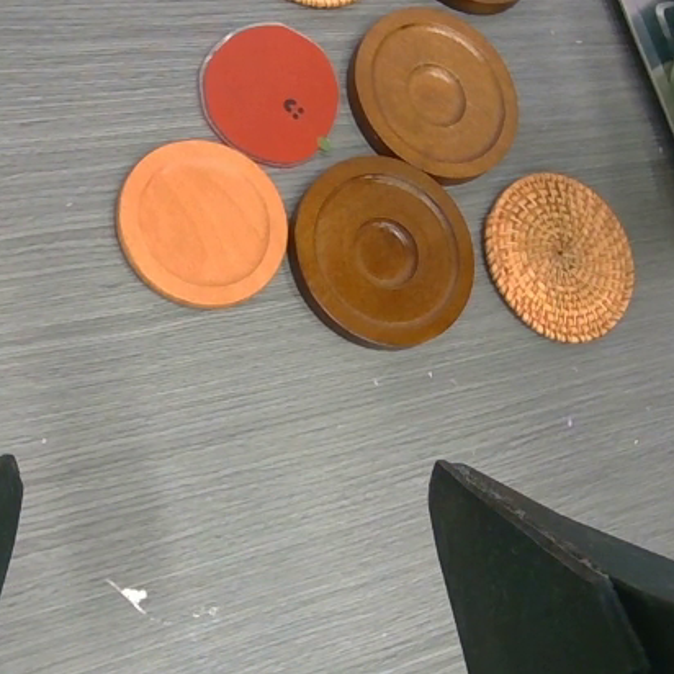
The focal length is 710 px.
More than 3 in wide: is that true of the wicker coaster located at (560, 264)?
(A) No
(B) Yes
B
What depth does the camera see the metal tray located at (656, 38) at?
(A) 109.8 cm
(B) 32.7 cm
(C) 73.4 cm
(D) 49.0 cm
D
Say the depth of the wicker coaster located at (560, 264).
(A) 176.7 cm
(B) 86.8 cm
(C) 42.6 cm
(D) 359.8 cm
C
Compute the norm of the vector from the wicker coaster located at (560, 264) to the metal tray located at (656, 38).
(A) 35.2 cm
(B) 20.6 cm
B
